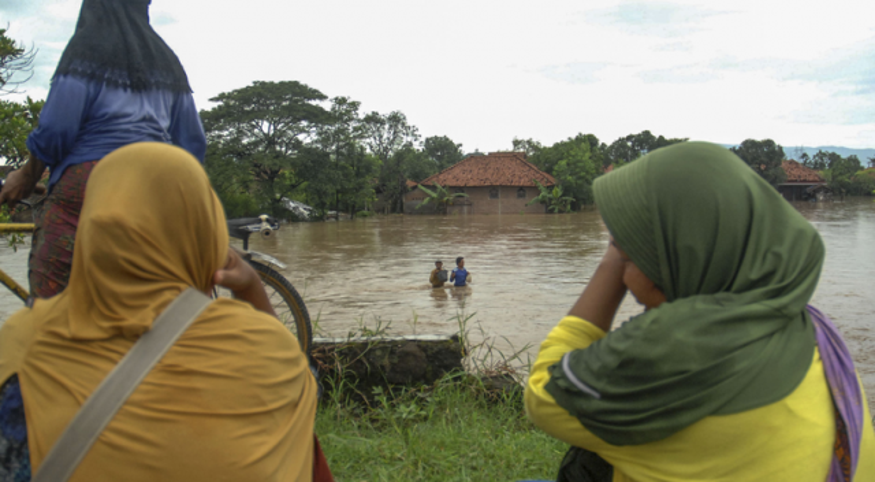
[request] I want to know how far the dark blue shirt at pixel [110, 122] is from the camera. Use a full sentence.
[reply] The camera is separated from the dark blue shirt at pixel [110, 122] by 2.44 m.
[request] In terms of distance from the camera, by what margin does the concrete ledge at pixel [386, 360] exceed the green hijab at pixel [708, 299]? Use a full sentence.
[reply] Behind the green hijab at pixel [708, 299], at a greater camera distance, sits the concrete ledge at pixel [386, 360], by 1.65 m.
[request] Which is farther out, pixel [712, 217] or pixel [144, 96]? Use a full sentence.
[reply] Between pixel [712, 217] and pixel [144, 96], the greater distance from the camera belongs to pixel [144, 96].
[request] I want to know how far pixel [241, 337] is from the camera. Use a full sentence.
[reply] Pixel [241, 337] lies at roughly 1.65 m from the camera.
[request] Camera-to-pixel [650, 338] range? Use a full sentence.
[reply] The depth of pixel [650, 338] is 1.54 m.
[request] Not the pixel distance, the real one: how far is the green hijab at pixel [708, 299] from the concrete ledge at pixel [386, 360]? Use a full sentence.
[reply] The distance from the green hijab at pixel [708, 299] to the concrete ledge at pixel [386, 360] is 1.82 m.
